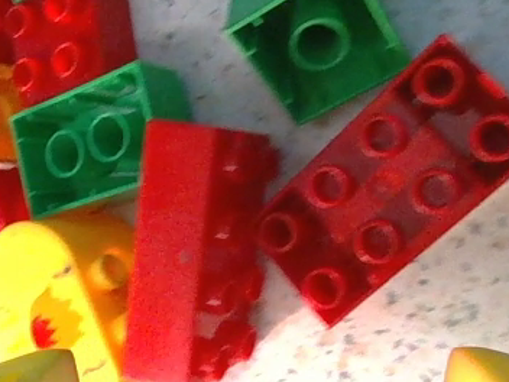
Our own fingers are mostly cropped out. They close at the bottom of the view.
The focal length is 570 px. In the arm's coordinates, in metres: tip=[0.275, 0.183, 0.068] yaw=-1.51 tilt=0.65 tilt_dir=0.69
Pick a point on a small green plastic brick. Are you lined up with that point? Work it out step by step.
Small green plastic brick: pixel (310, 23)
Going straight down, the gripper lands at: (331, 327)
Error right in the picture: about -0.002 m
Error up in the picture: about 0.068 m
Picture right, in the arm's axes = (cos(yaw), sin(yaw)) = (cos(-1.51), sin(-1.51)) = (0.061, -0.998)
Picture up, in the arm's axes = (-sin(yaw), cos(yaw)) = (0.998, 0.061)
Move = error right * picture right + error up * picture up = -0.002 * (0.061, -0.998) + 0.068 * (0.998, 0.061) = (0.068, 0.006) m
Goal = tip + move = (0.275, 0.183) + (0.068, 0.006) = (0.343, 0.189) m
Distance to move = sqrt(0.068^2 + 0.006^2) = 0.068 m
Lined up (within 0.02 m)? 0.068 >= 0.02, so no
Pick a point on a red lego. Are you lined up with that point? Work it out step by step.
Red lego: pixel (444, 136)
Going straight down, the gripper lands at: (331, 327)
Error right in the picture: about 0.026 m
Error up in the picture: about 0.043 m
Picture right, in the arm's axes = (cos(yaw), sin(yaw)) = (cos(-1.51), sin(-1.51)) = (0.061, -0.998)
Picture up, in the arm's axes = (-sin(yaw), cos(yaw)) = (0.998, 0.061)
Move = error right * picture right + error up * picture up = 0.026 * (0.061, -0.998) + 0.043 * (0.998, 0.061) = (0.044, -0.023) m
Goal = tip + move = (0.275, 0.183) + (0.044, -0.023) = (0.319, 0.160) m
Distance to move = sqrt(0.044^2 + (-0.023)^2) = 0.050 m
Lined up (within 0.02 m)? 0.050 >= 0.02, so no
